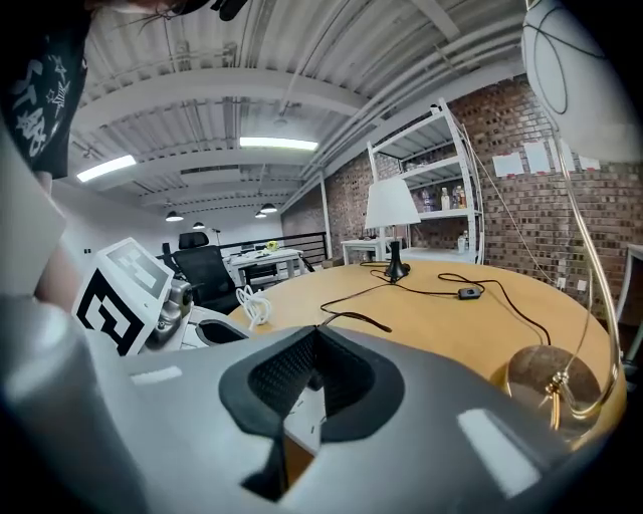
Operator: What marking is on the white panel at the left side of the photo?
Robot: It has a blocky black-and-white square marker pattern.
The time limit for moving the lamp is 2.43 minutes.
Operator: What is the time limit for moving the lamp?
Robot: The time limit is 2.43 minutes.
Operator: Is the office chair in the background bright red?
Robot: No, the office chair is black.
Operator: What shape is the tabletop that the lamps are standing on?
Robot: Rounded
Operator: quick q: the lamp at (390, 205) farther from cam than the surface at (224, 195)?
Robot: No.
